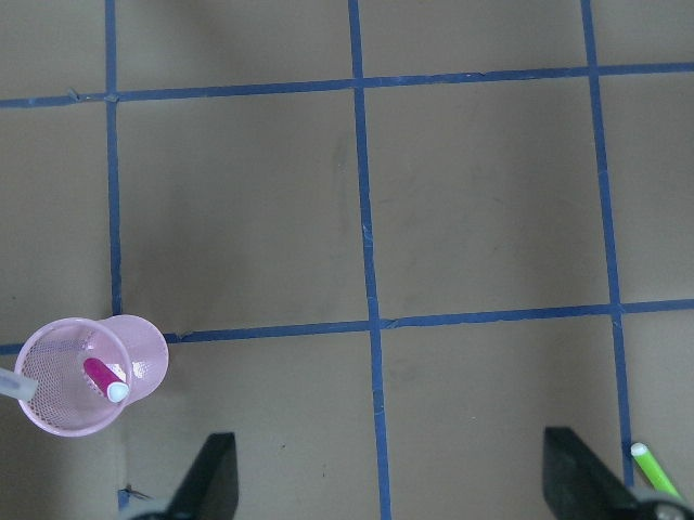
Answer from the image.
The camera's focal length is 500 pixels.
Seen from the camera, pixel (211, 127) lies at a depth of 494 mm.
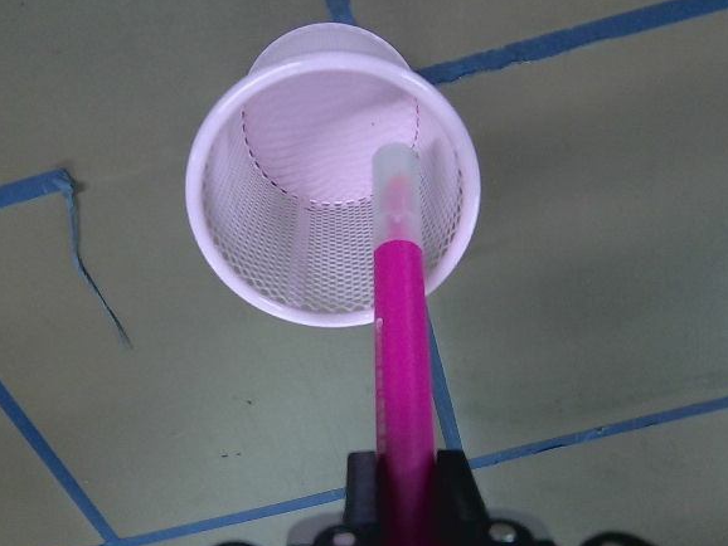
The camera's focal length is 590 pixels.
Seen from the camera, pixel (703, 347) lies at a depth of 346 mm.
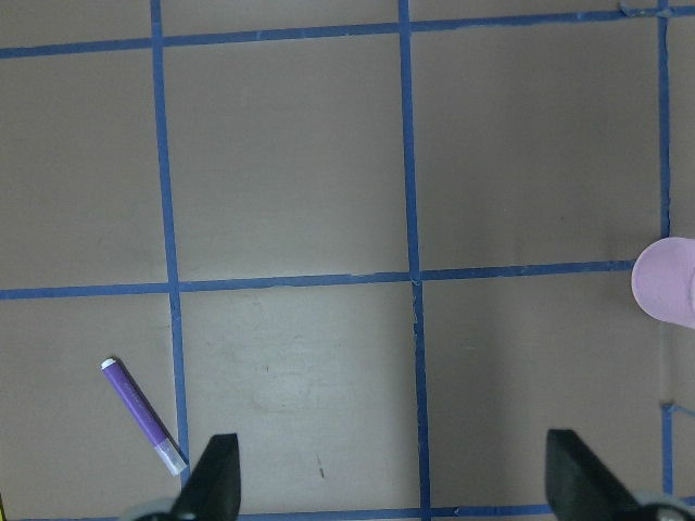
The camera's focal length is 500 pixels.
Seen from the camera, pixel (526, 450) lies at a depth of 500 mm.
